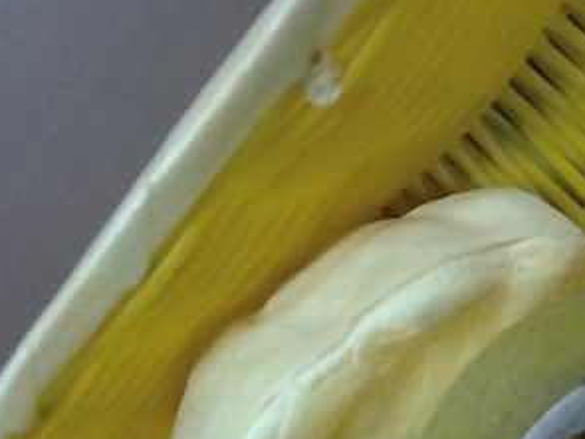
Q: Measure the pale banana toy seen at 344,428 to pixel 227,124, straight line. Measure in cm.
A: 6.2 centimetres
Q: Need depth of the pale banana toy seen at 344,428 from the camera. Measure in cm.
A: 16.4 centimetres
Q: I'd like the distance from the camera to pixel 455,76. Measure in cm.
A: 16.1 centimetres
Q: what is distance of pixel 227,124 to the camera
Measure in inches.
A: 5.2 inches
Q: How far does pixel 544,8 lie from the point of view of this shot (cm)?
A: 16.9 centimetres
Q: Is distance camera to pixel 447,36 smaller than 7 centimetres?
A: nope
